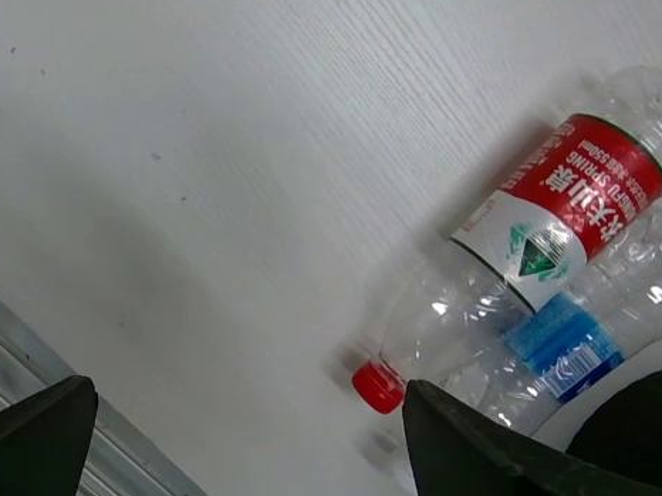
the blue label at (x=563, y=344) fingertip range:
23.2 cm.
